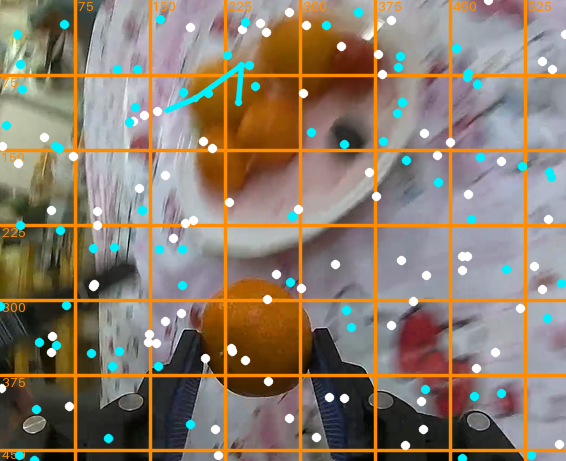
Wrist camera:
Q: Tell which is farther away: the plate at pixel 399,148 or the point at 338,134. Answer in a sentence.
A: The point at 338,134 is deeper.
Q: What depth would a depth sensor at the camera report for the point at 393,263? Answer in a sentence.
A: The point at 393,263 sits about 0.163 m away.
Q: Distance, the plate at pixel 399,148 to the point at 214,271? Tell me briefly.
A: Just about 0.152 m.
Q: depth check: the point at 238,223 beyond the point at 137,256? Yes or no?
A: no
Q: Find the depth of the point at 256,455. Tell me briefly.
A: 0.166 m.
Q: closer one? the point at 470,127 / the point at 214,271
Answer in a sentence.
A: The nearer one is the point at 470,127.
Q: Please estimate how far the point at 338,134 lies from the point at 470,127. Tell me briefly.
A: ~0.078 m
